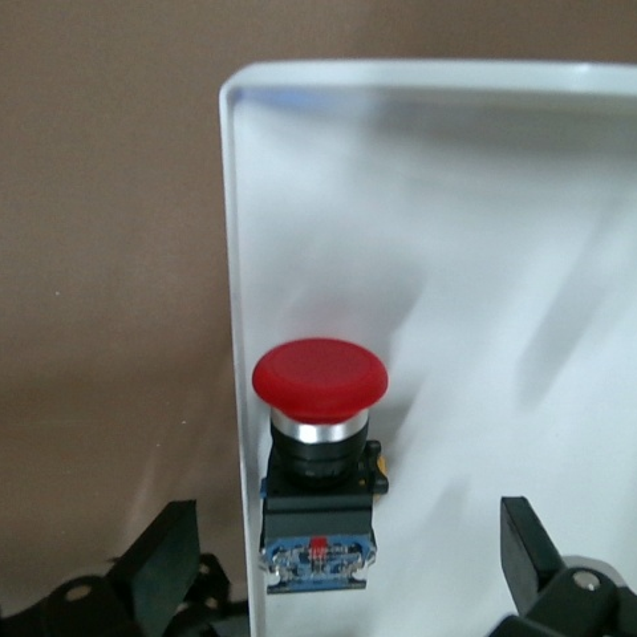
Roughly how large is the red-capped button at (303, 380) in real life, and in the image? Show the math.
True size ≈ 4.1 cm
Endpoints: (252, 380), (386, 380)
Size in the image = 386 - 252 = 134 px
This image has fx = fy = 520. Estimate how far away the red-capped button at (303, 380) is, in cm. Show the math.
Depth = focal length · true size / size in the image = 520 · 4.1 / 134 = 15.9 cm
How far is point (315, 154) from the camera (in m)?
0.158
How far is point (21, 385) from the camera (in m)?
0.311
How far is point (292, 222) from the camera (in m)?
0.165
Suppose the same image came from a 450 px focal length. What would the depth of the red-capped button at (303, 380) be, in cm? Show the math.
Depth = focal length · true size / size in the image = 450 · 4.1 / 134 = 13.8 cm
